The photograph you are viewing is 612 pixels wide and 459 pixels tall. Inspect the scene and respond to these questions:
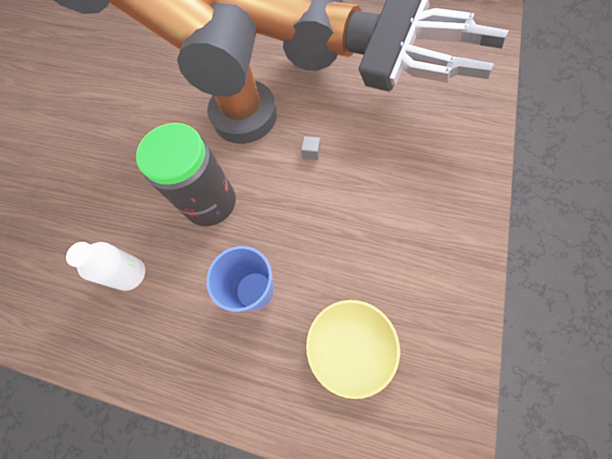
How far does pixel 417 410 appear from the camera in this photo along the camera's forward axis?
403 millimetres

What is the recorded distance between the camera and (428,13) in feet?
1.449

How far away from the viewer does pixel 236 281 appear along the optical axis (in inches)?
18.19

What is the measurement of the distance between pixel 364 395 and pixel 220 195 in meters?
0.320

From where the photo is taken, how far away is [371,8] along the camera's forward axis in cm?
66.0

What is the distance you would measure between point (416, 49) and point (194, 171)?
34.0cm

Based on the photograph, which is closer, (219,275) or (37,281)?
(219,275)

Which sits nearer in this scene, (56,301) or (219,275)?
(219,275)

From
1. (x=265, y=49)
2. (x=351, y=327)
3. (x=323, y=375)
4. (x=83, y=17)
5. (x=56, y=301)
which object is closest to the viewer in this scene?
(x=323, y=375)

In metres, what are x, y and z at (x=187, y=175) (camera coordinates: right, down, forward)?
(-0.141, -0.064, 0.383)

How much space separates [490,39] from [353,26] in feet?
0.600

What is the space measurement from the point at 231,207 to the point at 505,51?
0.573m

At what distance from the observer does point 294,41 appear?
1.636 feet

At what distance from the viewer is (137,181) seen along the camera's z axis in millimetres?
551

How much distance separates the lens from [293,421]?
0.408 m

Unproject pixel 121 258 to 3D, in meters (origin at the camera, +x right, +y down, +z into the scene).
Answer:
(-0.249, 0.040, 0.437)

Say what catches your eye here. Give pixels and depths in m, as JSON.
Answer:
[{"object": "bowl", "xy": [353, 349], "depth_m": 0.429}, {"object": "jar", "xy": [187, 174], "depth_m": 0.381}, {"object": "cup", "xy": [240, 280], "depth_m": 0.470}, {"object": "bottle", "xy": [106, 265], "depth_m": 0.415}]

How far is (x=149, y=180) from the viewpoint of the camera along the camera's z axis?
395 mm
